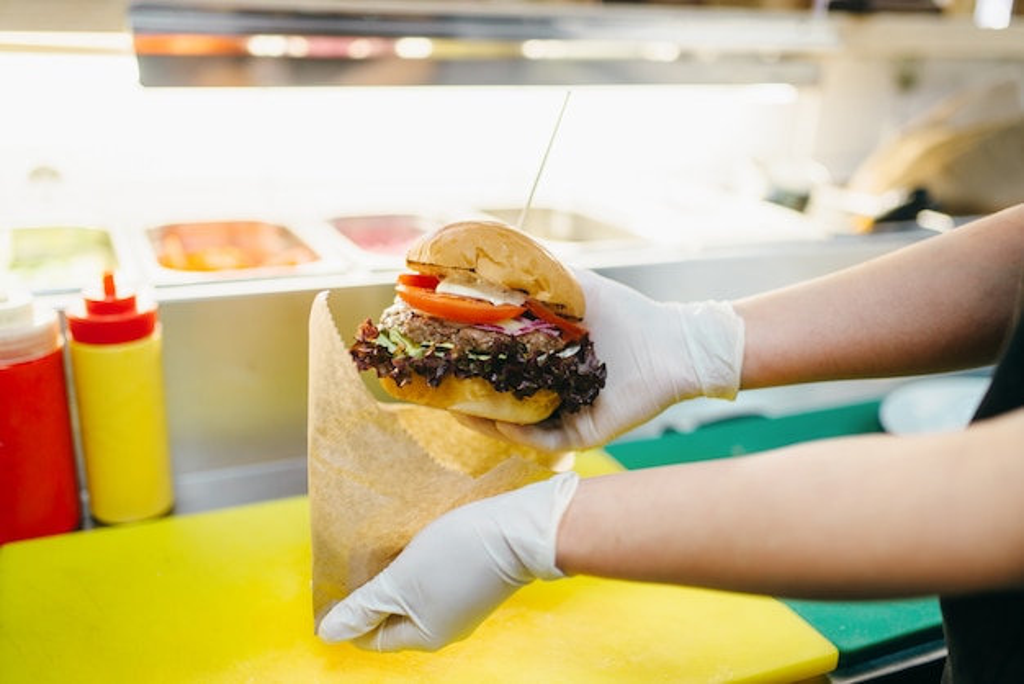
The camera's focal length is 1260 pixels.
how far away is the burger near 483,329 from the plastic food container near 228,246
Give it in cm. 40.2 cm
How far apart, point to point, are the yellow squeeze bottle near 120,405 and the white latex glove near 640,365 (cm)? 34.7 cm
Check if the burger is closer to camera than the plastic food container near 228,246. Yes
What's the depth to the bottom bun (cm)? 79.0 cm
Ranking the white latex glove near 640,365 and point 15,157 by distance from the camera, which comes out farther? Point 15,157
Determine the distance from point 287,128 to the bottom bun near 476,400. Give it in cm. 47.0 cm
